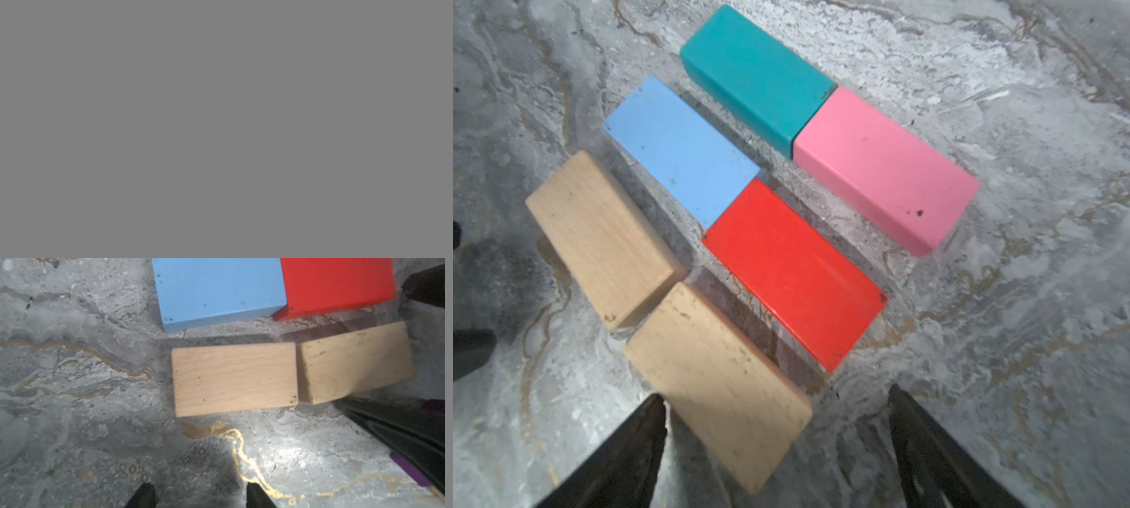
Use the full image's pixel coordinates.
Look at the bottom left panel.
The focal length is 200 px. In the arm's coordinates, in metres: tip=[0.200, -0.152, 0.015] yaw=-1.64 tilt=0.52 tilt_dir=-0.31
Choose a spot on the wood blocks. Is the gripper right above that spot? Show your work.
Wood blocks: at (235, 379)
Where the gripper would land: (199, 486)
Gap right in the picture ≈ 0.015 m
Gap up in the picture ≈ 0.052 m
Picture right, in the arm's axes = (cos(yaw), sin(yaw)) = (cos(-1.64), sin(-1.64)) = (-0.069, -0.998)
Picture up, in the arm's axes = (-sin(yaw), cos(yaw)) = (0.998, -0.069)
Move = gap right × picture right + gap up × picture up = 0.015 × (-0.069, -0.998) + 0.052 × (0.998, -0.069) = (0.051, -0.019) m
Target = tip + move = (0.200, -0.152) + (0.051, -0.019) = (0.251, -0.171) m
Distance to move = √(0.051² + (-0.019)²) = 0.054 m
Lined up (within 0.02 m)? 0.054 ≥ 0.02, so no
